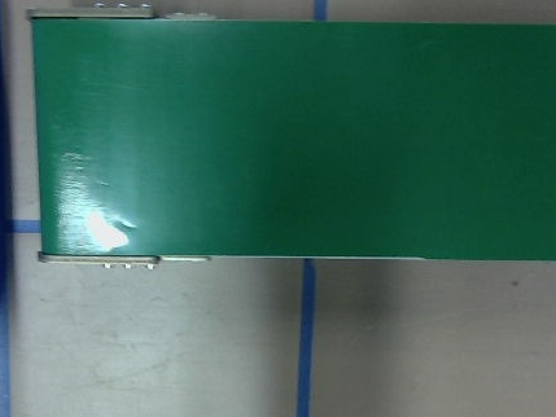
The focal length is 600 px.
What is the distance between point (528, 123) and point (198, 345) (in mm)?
282

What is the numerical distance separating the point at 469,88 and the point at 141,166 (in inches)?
8.49

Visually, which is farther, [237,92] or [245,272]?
[245,272]

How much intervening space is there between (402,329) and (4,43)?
371mm

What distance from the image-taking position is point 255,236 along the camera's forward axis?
392 mm

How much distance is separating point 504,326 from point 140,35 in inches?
13.74

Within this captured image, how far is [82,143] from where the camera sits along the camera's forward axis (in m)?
0.379

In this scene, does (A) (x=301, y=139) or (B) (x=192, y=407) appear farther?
(B) (x=192, y=407)

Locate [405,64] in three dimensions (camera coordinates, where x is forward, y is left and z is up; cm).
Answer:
(39.2, -8.0, 9.1)

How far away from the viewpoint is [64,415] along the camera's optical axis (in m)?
0.463

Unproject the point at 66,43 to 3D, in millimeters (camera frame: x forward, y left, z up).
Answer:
(370, 132, 103)

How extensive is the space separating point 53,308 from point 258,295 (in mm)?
160

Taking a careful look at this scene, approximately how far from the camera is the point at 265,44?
38.3 centimetres

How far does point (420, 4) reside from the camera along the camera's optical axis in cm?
45.4

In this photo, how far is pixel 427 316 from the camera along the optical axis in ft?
1.569

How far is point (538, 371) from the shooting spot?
1.607ft

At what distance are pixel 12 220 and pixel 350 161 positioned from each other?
257mm

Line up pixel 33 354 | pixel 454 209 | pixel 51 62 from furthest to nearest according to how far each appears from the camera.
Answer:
pixel 33 354 → pixel 454 209 → pixel 51 62

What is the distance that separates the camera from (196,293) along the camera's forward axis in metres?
0.462

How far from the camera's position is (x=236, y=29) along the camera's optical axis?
380 mm

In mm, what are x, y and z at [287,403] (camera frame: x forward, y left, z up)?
(476, -7, -156)

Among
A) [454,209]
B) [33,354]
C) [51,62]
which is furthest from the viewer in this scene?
[33,354]
